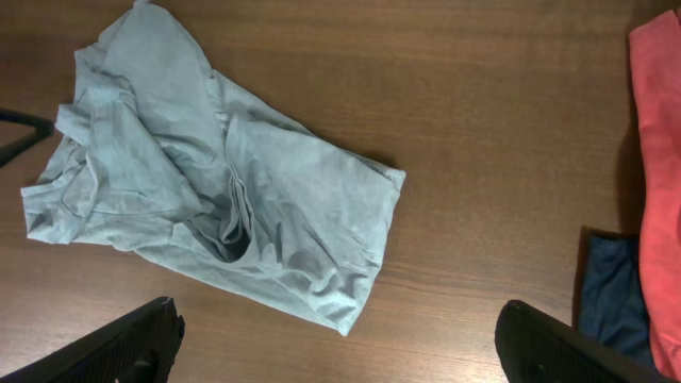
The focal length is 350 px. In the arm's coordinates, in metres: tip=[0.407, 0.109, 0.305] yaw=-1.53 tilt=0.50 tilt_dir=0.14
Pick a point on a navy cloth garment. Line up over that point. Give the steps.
Navy cloth garment: at (613, 313)
Going straight down, the gripper lands at: (352, 241)
Error right in the picture ~ 0.284 m
Error up in the picture ~ -0.076 m
Picture right, in the arm's axes = (cos(yaw), sin(yaw)) = (cos(-1.53), sin(-1.53)) = (0.041, -0.999)
Picture up, in the arm's axes = (-sin(yaw), cos(yaw)) = (0.999, 0.041)
Move = error right * picture right + error up * picture up = 0.284 * (0.041, -0.999) + (-0.076) * (0.999, 0.041) = (-0.064, -0.287) m
Goal = tip + move = (0.407, 0.109) + (-0.064, -0.287) = (0.343, -0.178) m
Length of the move = sqrt((-0.064)**2 + (-0.287)**2) = 0.294 m
Lined up to begin with (within 0.02 m)? 0.294 >= 0.02, so no
